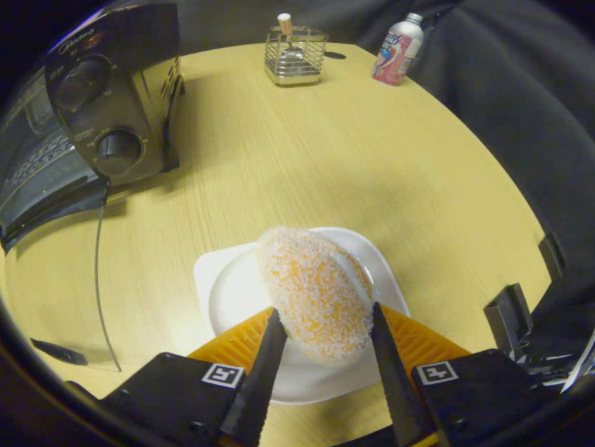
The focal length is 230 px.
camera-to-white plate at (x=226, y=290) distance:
16.0 cm.
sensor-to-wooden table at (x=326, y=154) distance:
23.5 cm.
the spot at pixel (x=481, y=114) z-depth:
46.6 cm.
